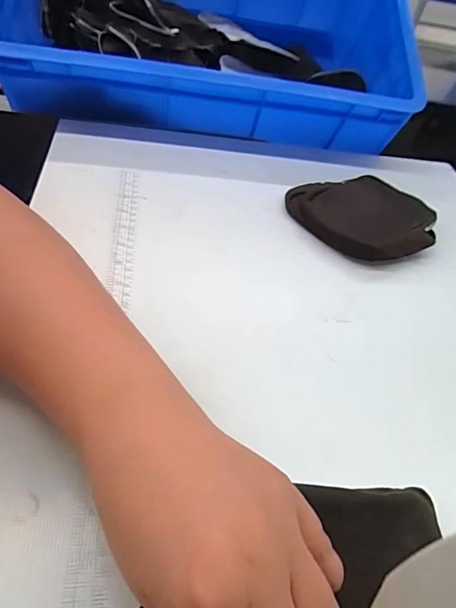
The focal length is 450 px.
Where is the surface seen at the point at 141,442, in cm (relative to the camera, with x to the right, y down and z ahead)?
(-3.8, 6.1, 19.6)

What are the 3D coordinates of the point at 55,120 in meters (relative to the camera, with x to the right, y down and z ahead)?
(-0.212, -0.226, 0.549)

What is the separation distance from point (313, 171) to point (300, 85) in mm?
102

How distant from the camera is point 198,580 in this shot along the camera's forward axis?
168 millimetres

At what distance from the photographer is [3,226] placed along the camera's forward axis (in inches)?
10.84

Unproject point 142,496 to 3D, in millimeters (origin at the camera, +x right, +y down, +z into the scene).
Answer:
(-36, 81, 187)

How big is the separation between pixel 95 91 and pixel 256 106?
19.1 centimetres

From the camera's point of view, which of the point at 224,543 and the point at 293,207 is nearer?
the point at 224,543

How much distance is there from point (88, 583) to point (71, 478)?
0.180ft

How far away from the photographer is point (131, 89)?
520 millimetres

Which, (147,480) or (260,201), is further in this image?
(260,201)

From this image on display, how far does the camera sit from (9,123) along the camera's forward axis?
0.55 metres

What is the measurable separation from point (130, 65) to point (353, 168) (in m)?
0.30

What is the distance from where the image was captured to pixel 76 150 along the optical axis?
0.53m

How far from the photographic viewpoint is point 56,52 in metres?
0.48

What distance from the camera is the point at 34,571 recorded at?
227 millimetres

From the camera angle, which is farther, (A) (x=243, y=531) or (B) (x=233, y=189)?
(B) (x=233, y=189)

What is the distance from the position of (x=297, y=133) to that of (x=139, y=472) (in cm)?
51.3

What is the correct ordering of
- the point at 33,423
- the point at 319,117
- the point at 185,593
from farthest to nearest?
the point at 319,117 → the point at 33,423 → the point at 185,593

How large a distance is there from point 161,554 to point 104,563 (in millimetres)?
78

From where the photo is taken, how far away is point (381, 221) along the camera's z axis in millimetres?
474

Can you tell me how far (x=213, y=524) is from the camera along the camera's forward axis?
0.18 m

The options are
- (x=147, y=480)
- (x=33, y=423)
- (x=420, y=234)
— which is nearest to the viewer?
(x=147, y=480)
